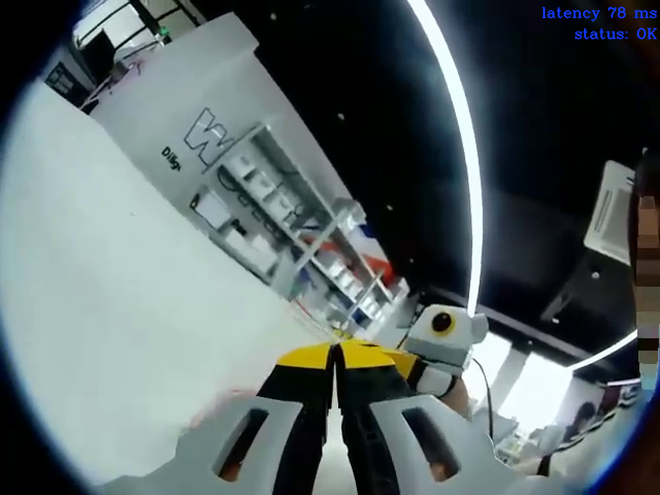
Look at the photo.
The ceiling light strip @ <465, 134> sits 1.4 m from the camera.
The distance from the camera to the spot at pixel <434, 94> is 1.7 m.
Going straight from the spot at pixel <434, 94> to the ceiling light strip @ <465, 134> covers 0.8 m.
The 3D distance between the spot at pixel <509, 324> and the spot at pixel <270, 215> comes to 4.8 m.
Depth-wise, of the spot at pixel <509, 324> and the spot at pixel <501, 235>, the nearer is the spot at pixel <501, 235>.
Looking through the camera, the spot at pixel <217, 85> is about 2.1 m away.
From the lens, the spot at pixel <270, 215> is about 2.6 m away.
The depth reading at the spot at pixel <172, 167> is 2.1 m.
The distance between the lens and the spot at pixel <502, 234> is 2.4 m.
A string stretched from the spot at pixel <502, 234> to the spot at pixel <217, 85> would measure 4.5 m.
